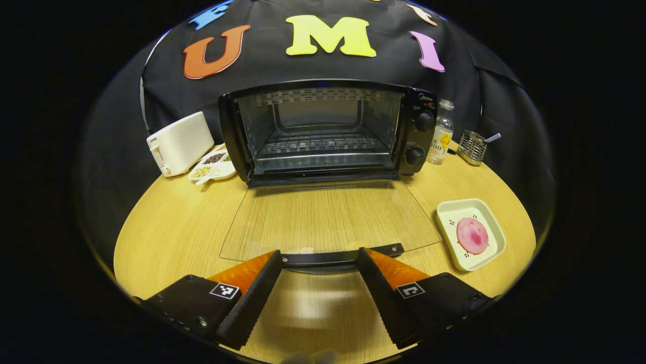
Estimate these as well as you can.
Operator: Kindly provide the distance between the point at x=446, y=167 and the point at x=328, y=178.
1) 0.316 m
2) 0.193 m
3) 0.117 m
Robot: 1
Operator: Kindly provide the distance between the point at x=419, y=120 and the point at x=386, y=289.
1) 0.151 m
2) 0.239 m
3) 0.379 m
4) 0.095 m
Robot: 2
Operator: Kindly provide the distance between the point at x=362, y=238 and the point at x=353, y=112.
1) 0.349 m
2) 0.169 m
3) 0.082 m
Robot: 1
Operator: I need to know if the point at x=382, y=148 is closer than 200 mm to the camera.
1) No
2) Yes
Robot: 1
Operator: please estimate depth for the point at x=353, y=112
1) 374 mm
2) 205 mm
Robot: 1
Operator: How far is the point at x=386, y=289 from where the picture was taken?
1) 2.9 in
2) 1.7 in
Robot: 1
